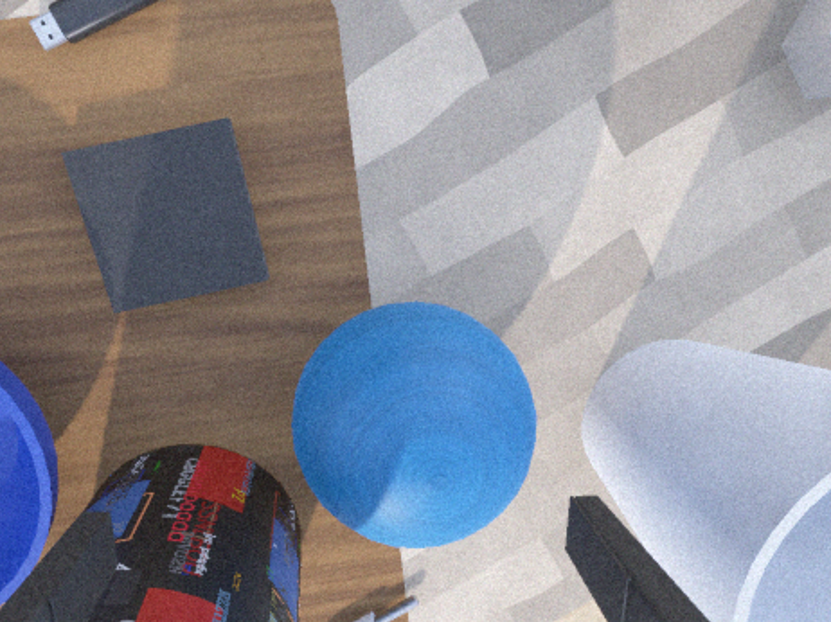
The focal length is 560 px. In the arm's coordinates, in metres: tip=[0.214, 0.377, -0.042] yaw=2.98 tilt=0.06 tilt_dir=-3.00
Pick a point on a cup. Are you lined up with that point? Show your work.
Cup: at (752, 471)
Going straight down, the gripper lands at: (332, 422)
Error right in the image ≈ 0.087 m
Error up in the image ≈ -0.006 m
Image right, in the arm's axes = (cos(yaw), sin(yaw)) = (cos(2.98), sin(2.98)) = (-0.987, 0.161)
Image up, in the arm's axes = (-sin(yaw), cos(yaw)) = (-0.161, -0.987)
Move = error right * image right + error up * image up = 0.087 * (-0.987, 0.161) + (-0.006) * (-0.161, -0.987) = (-0.085, 0.020) m
Target = tip + move = (0.214, 0.377) + (-0.085, 0.020) = (0.129, 0.397) m
Length of the move = sqrt((-0.085)^2 + 0.020^2) = 0.087 m
Lined up (within 0.02 m)? 0.087 >= 0.02, so no
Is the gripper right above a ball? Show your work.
Ball: at (414, 425)
Going straight down, the gripper lands at: (332, 422)
Error right in the image ≈ 0.018 m
Error up in the image ≈ 0.003 m
Image right, in the arm's axes = (cos(yaw), sin(yaw)) = (cos(2.98), sin(2.98)) = (-0.987, 0.161)
Image up, in the arm's axes = (-sin(yaw), cos(yaw)) = (-0.161, -0.987)
Move = error right * image right + error up * image up = 0.018 * (-0.987, 0.161) + 0.003 * (-0.161, -0.987) = (-0.018, 0.000) m
Target = tip + move = (0.214, 0.377) + (-0.018, 0.000) = (0.196, 0.377) m
Length of the move = sqrt((-0.018)^2 + 0.000^2) = 0.018 m
Lined up (within 0.02 m)? 0.018 < 0.02, so yes
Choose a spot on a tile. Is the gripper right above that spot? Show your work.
Tile: at (168, 214)
Going straight down, the gripper lands at: (332, 422)
Error right in the image ≈ -0.045 m
Error up in the image ≈ 0.046 m
Image right, in the arm's axes = (cos(yaw), sin(yaw)) = (cos(2.98), sin(2.98)) = (-0.987, 0.161)
Image up, in the arm's axes = (-sin(yaw), cos(yaw)) = (-0.161, -0.987)
Move = error right * image right + error up * image up = -0.045 * (-0.987, 0.161) + 0.046 * (-0.161, -0.987) = (0.037, -0.053) m
Target = tip + move = (0.214, 0.377) + (0.037, -0.053) = (0.251, 0.324) m
Length of the move = sqrt(0.037^2 + (-0.053)^2) = 0.065 m
Lined up (within 0.02 m)? 0.065 >= 0.02, so no
